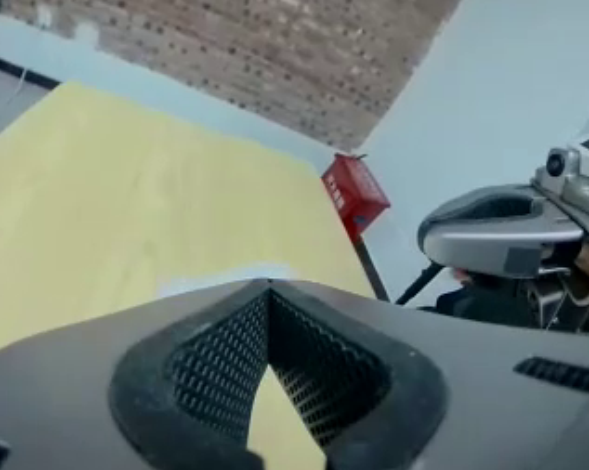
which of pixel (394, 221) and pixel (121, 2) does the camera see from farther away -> My answer is pixel (394, 221).
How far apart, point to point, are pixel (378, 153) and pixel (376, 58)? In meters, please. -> 0.63 m
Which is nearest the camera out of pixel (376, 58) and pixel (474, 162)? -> It looks like pixel (474, 162) is nearer.
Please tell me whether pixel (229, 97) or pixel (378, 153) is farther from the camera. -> Looks like pixel (378, 153).
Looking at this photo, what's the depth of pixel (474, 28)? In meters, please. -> It's roughly 1.19 m from the lens.
